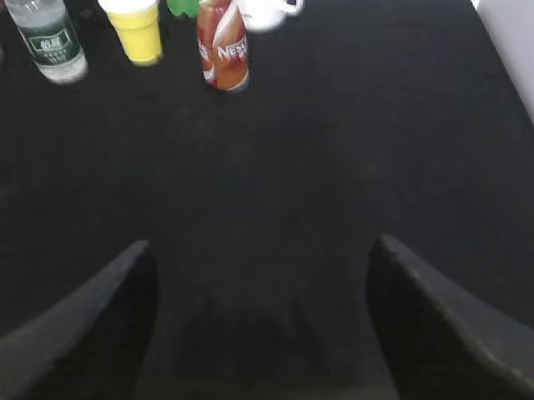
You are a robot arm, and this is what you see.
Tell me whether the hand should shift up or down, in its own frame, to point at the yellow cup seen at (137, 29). Up.
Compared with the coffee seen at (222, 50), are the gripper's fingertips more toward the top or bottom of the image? Bottom.
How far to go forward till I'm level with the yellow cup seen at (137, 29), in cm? Roughly 42.5 cm.
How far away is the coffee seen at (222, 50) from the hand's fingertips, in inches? Roughly 14.1 in.
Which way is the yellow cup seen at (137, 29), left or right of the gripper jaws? Left.
